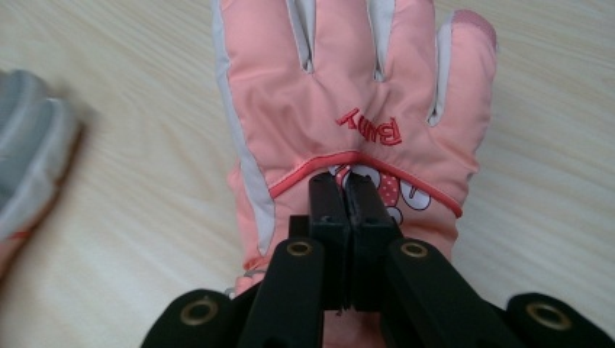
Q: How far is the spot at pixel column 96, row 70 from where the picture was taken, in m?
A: 0.238 metres
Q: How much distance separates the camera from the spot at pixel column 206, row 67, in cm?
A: 22.7 centimetres
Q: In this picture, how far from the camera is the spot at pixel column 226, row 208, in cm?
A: 18.9 centimetres
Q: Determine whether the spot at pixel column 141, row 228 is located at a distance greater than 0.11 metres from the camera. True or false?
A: true
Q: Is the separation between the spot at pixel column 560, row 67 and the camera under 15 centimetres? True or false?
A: false
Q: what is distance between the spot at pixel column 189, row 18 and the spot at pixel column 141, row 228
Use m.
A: 0.164 metres
